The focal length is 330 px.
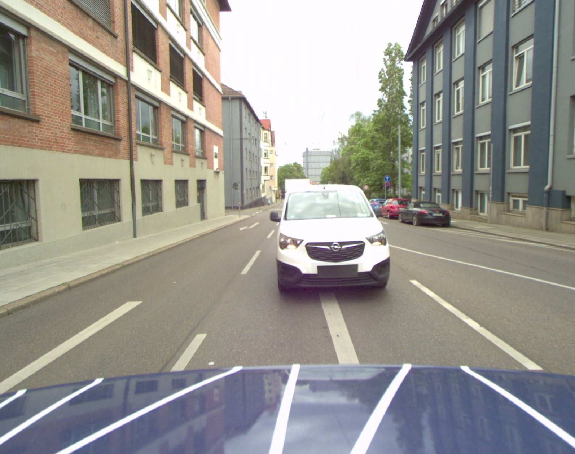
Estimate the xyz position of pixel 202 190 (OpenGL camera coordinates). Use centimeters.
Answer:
(-593, 261, -2300)

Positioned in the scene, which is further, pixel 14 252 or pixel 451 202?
pixel 451 202

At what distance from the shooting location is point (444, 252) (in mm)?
9818

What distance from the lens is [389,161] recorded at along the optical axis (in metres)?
39.4

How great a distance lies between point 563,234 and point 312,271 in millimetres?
12982

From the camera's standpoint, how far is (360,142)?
1912 inches

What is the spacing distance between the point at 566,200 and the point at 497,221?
437cm

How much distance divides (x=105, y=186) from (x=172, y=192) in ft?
18.5

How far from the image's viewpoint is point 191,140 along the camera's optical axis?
19963mm

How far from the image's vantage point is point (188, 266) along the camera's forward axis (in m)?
8.71

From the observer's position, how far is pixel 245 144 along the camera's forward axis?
40503mm

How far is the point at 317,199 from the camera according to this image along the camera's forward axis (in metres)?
6.13

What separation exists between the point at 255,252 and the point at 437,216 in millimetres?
10813

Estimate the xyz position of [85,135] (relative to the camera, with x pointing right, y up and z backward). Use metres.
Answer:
(-6.16, 2.81, -10.03)

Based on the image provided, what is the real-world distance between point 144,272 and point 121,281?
32.6 inches

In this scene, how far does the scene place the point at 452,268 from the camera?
7.46 metres

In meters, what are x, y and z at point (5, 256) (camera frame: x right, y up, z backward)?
(-6.31, -0.63, -7.63)

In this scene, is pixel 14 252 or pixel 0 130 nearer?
pixel 0 130

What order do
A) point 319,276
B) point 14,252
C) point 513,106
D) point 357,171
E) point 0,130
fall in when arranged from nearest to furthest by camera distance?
point 319,276 < point 0,130 < point 14,252 < point 513,106 < point 357,171

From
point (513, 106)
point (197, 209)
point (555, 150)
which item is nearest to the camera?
point (555, 150)

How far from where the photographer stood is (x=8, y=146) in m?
7.51

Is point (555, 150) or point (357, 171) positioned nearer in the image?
point (555, 150)

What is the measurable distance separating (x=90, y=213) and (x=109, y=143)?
8.39ft
